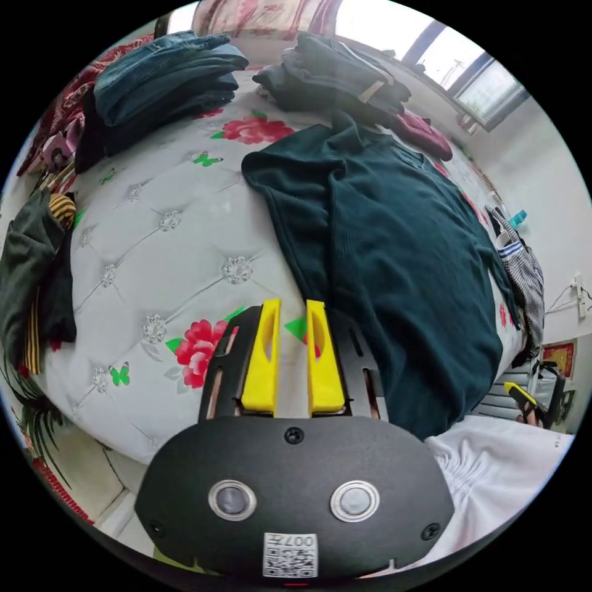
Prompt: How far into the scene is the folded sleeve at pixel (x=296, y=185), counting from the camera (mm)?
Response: 203 millimeters

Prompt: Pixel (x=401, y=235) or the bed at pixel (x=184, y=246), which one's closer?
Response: the bed at pixel (x=184, y=246)

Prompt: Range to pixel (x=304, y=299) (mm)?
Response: 184 millimeters

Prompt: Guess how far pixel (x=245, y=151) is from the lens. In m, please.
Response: 0.217 meters

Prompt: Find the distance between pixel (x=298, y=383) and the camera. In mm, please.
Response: 165 millimeters

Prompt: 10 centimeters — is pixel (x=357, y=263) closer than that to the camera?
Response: no

